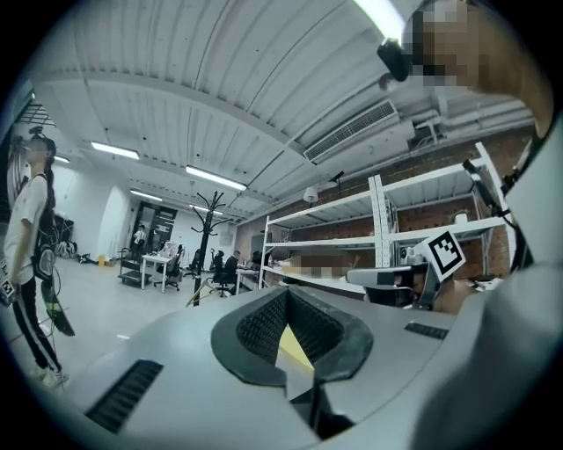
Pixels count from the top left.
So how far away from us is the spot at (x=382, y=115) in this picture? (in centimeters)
94.9 centimeters

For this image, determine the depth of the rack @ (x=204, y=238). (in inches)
40.2 inches

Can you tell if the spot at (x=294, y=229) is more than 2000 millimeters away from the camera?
Yes

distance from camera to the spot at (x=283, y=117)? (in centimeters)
145.4 centimeters

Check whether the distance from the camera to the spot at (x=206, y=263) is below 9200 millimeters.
Yes

